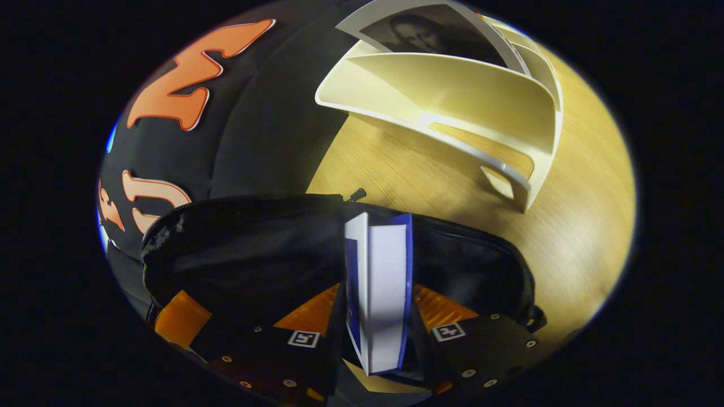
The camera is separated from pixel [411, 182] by 278 mm.
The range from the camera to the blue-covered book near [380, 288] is 93 mm.
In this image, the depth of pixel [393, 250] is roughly 97 mm.
